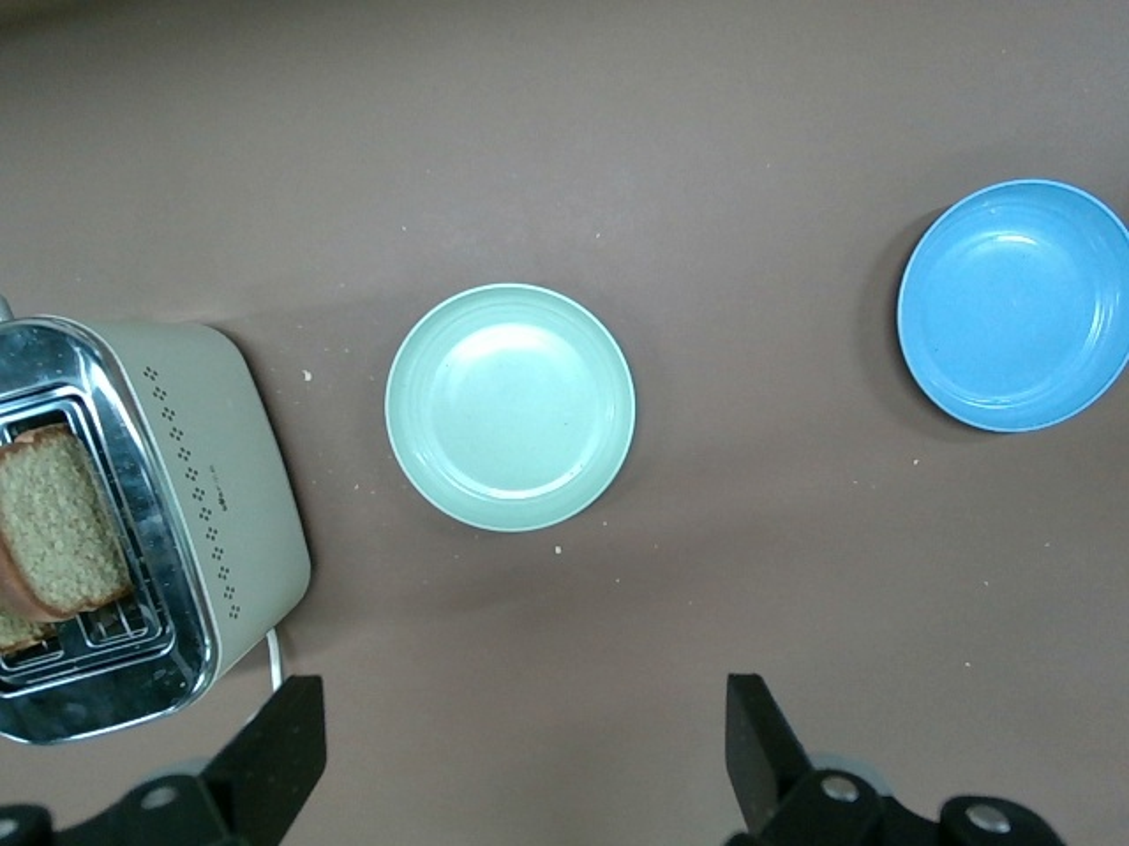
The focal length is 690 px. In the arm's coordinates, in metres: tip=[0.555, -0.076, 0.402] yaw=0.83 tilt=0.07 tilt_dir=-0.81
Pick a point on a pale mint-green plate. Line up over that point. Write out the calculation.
Pale mint-green plate: pixel (512, 395)
Going straight down, the gripper lands at: (560, 430)
Gap right in the image ≈ -0.039 m
Gap up in the image ≈ 0.029 m
Image right, in the arm's axes = (cos(yaw), sin(yaw)) = (cos(0.83), sin(0.83)) = (0.675, 0.738)
Image up, in the arm's axes = (-sin(yaw), cos(yaw)) = (-0.738, 0.675)
Move = gap right · image right + gap up · image up = -0.039 · (0.675, 0.738) + 0.029 · (-0.738, 0.675) = (-0.048, -0.009) m
Goal = tip + move = (0.555, -0.076) + (-0.048, -0.009) = (0.507, -0.085) m
Distance to move = √((-0.048)² + (-0.009)²) = 0.049 m
Lined up before the move (within 0.02 m)? 0.049 ≥ 0.02, so no
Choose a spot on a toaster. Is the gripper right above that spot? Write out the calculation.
Toaster: pixel (163, 404)
Going straight down, the gripper lands at: (560, 430)
Gap right in the image ≈ -0.242 m
Gap up in the image ≈ 0.043 m
Image right, in the arm's axes = (cos(yaw), sin(yaw)) = (cos(0.83), sin(0.83)) = (0.675, 0.738)
Image up, in the arm's axes = (-sin(yaw), cos(yaw)) = (-0.738, 0.675)
Move = gap right · image right + gap up · image up = -0.242 · (0.675, 0.738) + 0.043 · (-0.738, 0.675) = (-0.195, -0.150) m
Goal = tip + move = (0.555, -0.076) + (-0.195, -0.150) = (0.360, -0.226) m
Distance to move = √((-0.195)² + (-0.150)²) = 0.246 m
Lined up (within 0.02 m)? 0.246 ≥ 0.02, so no
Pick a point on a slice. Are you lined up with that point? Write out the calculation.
Slice: pixel (64, 568)
Going straight down, the gripper lands at: (560, 430)
Gap right in the image ≈ -0.274 m
Gap up in the image ≈ -0.043 m
Image right, in the arm's axes = (cos(yaw), sin(yaw)) = (cos(0.83), sin(0.83)) = (0.675, 0.738)
Image up, in the arm's axes = (-sin(yaw), cos(yaw)) = (-0.738, 0.675)
Move = gap right · image right + gap up · image up = -0.274 · (0.675, 0.738) + (-0.043) · (-0.738, 0.675) = (-0.153, -0.231) m
Goal = tip + move = (0.555, -0.076) + (-0.153, -0.231) = (0.402, -0.307) m
Distance to move = √((-0.153)² + (-0.231)²) = 0.277 m
Lined up (within 0.02 m)? 0.277 ≥ 0.02, so no
